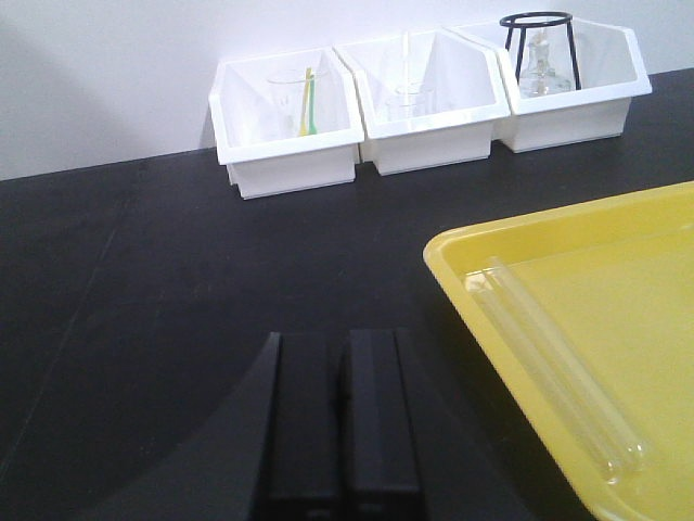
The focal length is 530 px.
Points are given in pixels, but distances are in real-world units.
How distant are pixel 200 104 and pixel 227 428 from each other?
72.5 centimetres

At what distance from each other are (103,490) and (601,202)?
404 mm

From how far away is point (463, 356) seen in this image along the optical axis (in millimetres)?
346

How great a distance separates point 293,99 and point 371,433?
2.035 ft

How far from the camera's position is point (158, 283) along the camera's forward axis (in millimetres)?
473

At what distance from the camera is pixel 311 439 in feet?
0.27

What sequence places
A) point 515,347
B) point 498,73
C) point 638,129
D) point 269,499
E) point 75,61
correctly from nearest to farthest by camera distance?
1. point 269,499
2. point 515,347
3. point 498,73
4. point 638,129
5. point 75,61

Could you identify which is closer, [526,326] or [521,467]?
[521,467]

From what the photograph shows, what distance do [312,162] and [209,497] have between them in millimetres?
534

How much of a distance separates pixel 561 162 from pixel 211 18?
1.544 ft

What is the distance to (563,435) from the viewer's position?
0.824 feet

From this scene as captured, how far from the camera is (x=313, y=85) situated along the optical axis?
63.9cm

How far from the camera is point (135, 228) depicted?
57.5 centimetres

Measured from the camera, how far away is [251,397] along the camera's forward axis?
8.9 centimetres

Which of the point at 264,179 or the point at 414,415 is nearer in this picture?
the point at 414,415

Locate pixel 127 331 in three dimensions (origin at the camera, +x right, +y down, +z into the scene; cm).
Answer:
(-16.3, 7.3, 41.8)

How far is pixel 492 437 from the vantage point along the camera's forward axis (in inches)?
11.41

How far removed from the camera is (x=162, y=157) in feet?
2.50

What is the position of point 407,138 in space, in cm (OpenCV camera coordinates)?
(7.8, -10.9, 58.8)

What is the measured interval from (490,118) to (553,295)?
24.9cm

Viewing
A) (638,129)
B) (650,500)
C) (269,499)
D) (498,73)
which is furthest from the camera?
(638,129)

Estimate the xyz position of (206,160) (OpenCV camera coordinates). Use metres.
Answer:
(-0.178, -0.107, 0.734)

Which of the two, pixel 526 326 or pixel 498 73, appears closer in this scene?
pixel 526 326
